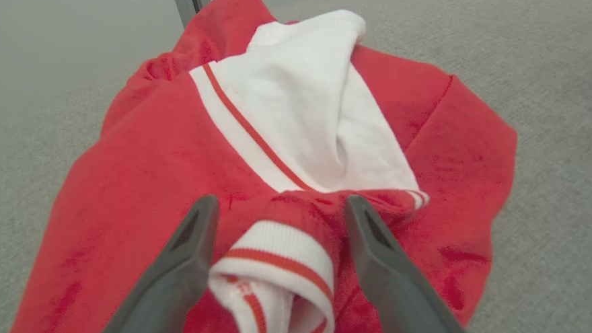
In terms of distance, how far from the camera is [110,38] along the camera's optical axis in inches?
21.66

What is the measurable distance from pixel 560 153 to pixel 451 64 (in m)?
0.09

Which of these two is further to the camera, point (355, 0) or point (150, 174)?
point (355, 0)

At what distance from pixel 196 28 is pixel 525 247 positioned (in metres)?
0.25

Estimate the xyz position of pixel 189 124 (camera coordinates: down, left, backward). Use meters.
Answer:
(-0.020, 0.052, -0.163)

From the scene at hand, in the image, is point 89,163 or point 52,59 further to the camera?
point 52,59

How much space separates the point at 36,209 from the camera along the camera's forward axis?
0.535 feet

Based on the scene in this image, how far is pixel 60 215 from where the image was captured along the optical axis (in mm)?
136

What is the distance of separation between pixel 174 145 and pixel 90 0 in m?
0.50

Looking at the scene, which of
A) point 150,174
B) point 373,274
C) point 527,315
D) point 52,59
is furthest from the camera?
point 52,59

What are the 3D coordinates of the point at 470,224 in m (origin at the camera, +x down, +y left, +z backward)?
(0.023, -0.069, -0.128)

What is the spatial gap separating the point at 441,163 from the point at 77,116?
0.756ft

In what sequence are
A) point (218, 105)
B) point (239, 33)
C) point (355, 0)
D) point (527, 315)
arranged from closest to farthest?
point (527, 315) → point (218, 105) → point (239, 33) → point (355, 0)

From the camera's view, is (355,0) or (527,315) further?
(355,0)

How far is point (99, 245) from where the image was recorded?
5.01 inches

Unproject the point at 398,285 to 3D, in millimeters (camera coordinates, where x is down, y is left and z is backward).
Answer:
(26, -22, -70)

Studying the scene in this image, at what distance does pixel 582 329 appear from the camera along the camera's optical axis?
113 millimetres

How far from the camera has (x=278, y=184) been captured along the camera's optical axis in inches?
5.70

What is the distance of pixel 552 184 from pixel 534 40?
0.15 meters

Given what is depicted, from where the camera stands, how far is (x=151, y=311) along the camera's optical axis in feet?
0.21

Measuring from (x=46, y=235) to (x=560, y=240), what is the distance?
21.8 cm

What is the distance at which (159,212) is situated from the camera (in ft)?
0.45

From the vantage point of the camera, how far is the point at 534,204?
14.9cm
